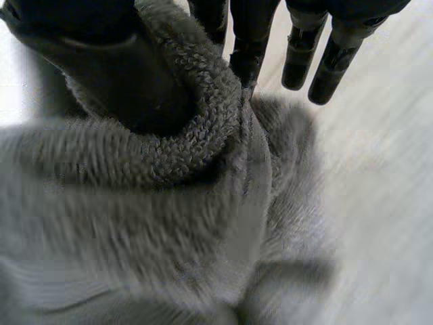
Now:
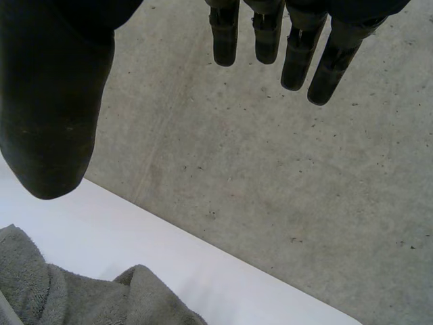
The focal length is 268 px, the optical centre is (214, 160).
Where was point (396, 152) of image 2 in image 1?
out of view
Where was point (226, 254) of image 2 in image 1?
out of view
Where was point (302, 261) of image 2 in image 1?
out of view
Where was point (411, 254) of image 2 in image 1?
out of view
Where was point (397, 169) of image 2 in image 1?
out of view
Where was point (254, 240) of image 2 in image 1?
out of view
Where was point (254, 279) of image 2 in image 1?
out of view
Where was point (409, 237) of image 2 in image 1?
out of view
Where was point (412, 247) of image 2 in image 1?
out of view
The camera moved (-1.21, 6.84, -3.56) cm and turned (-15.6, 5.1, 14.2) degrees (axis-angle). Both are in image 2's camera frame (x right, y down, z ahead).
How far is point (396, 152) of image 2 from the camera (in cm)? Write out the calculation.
Match in image 1: out of view, so can't triangulate
Depth by eye ≈ 57.0 cm
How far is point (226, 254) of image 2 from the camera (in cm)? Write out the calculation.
Match in image 1: out of view, so can't triangulate
Depth by eye ≈ 66.4 cm
